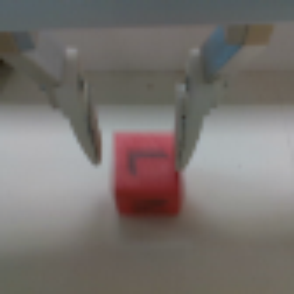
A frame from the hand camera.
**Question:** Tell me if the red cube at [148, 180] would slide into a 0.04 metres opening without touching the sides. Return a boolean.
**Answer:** true

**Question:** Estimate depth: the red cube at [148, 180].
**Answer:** 0.184 metres

